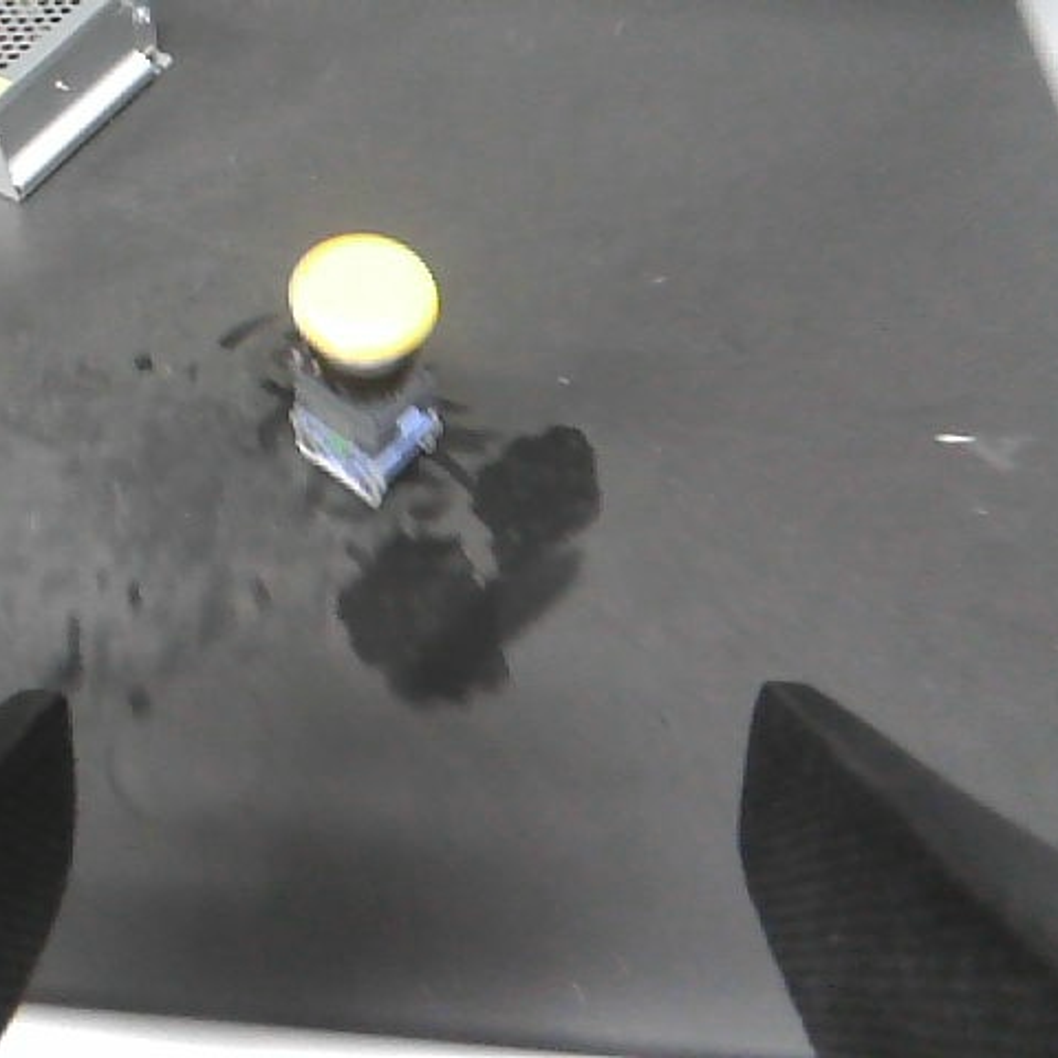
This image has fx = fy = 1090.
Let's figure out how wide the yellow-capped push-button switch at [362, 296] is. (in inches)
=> 1.6 inches
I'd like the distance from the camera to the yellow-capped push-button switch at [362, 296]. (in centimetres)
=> 28.7 centimetres
